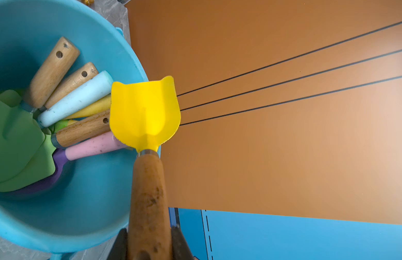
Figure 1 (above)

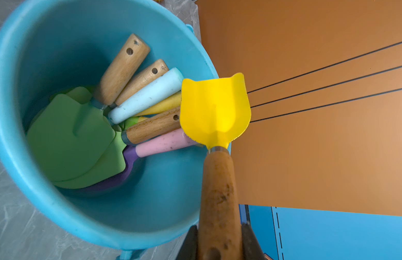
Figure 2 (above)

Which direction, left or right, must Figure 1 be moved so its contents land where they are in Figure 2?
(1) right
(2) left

1

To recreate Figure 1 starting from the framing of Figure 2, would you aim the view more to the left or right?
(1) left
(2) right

2

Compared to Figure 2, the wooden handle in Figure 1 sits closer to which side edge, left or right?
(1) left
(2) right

1

